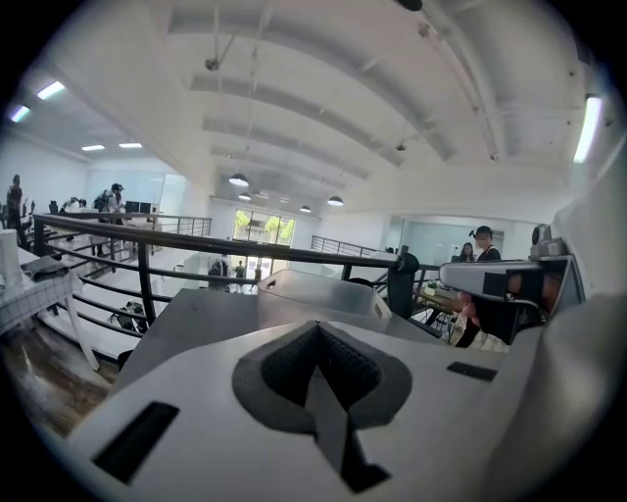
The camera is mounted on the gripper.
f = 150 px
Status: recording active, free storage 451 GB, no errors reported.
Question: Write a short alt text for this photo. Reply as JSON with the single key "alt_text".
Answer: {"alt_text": "Fisheye view of a bright indoor space with railings, hanging lamps and several people in the background"}

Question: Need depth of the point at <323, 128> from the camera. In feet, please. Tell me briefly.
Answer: I'd say 10.0 ft.

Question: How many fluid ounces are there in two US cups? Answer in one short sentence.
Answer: Two US cups contain 16 fluid ounces.

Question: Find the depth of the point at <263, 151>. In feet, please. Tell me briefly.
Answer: About 13.8 ft.

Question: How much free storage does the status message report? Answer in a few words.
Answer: 451 GB free

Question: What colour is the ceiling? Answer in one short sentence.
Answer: The ceiling is white.

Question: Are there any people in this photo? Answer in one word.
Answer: Yes

